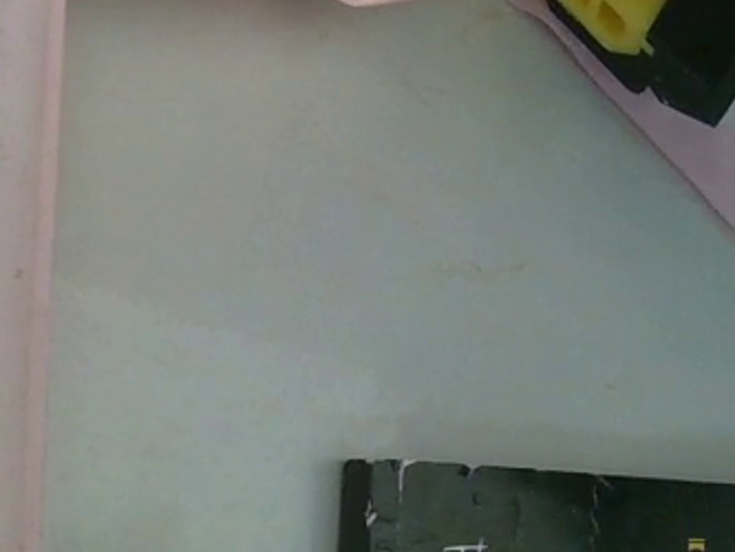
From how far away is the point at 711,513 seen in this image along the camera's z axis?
223mm

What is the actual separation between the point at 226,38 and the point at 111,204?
0.050 metres

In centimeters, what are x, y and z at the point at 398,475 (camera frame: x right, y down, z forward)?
(0.7, 4.3, 18.8)

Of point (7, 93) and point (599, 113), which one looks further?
point (599, 113)

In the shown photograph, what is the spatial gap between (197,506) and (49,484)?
0.030m

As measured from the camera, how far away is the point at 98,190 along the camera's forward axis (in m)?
0.181

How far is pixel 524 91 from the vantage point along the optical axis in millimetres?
244

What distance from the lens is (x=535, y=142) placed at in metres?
0.242

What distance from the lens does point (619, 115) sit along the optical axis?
0.260 meters

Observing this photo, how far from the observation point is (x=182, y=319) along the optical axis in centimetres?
18.4

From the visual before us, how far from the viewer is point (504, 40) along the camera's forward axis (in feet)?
0.802

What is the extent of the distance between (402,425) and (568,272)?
0.068 metres

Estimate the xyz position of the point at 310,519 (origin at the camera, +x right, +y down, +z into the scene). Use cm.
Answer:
(-1.3, 5.3, 18.8)

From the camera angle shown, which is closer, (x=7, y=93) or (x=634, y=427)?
(x=7, y=93)

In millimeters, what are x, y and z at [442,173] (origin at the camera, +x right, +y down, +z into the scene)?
(19, -26, 225)

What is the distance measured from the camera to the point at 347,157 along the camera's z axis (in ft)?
0.697

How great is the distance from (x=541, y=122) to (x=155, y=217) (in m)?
0.114

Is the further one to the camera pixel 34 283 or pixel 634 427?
pixel 634 427

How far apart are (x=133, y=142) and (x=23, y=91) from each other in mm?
27

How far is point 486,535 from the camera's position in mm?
194

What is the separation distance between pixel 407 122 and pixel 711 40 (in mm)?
73
